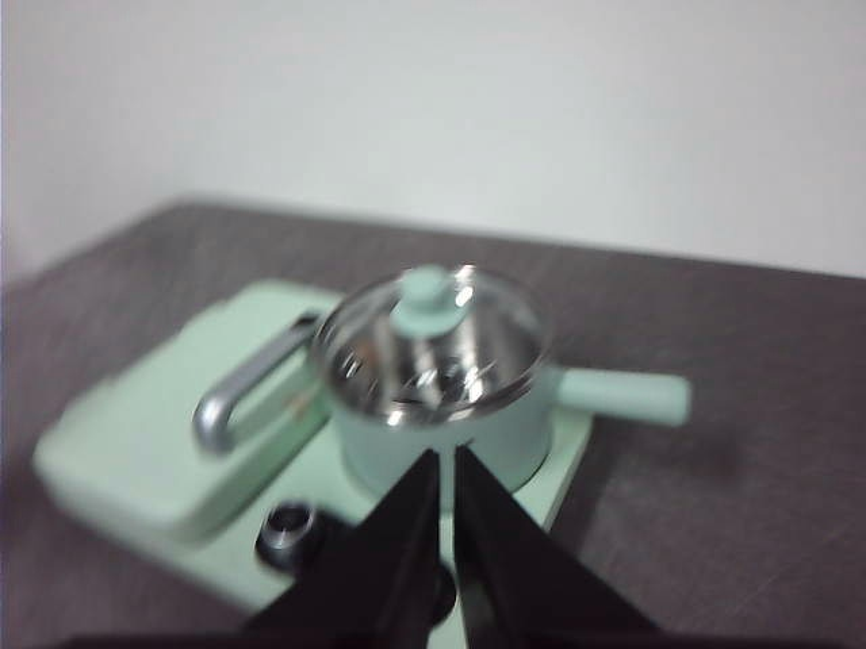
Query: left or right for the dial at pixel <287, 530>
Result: left
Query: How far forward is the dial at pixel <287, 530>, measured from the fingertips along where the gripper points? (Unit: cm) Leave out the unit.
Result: 19.3
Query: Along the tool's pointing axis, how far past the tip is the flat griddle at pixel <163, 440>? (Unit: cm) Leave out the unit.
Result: 26.1
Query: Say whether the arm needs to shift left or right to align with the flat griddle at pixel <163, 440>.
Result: left
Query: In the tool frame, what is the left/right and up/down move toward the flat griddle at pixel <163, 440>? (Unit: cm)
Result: left by 19.4 / down by 15.7
